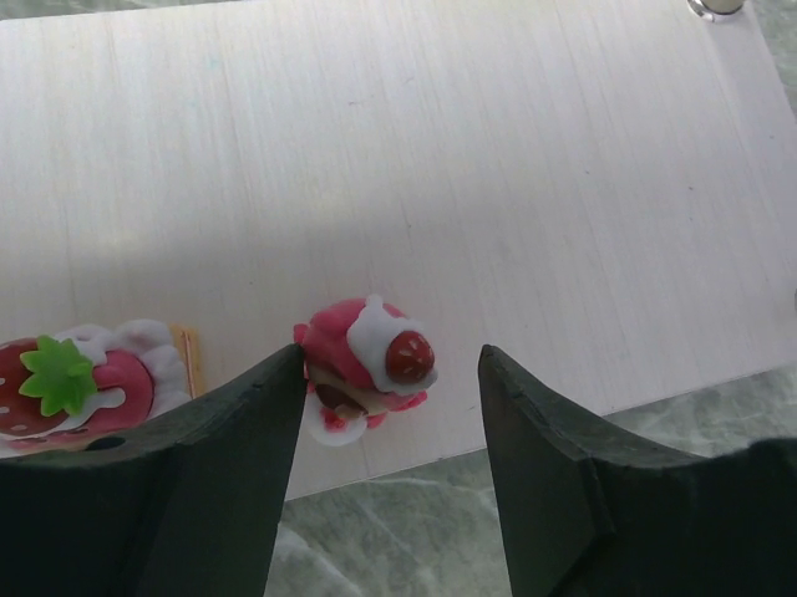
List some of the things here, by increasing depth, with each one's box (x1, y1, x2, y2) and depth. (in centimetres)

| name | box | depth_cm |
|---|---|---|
| strawberry cake toy | [0, 320, 191, 458] | 10.7 |
| strawberry cake toy | [294, 295, 437, 447] | 13.1 |

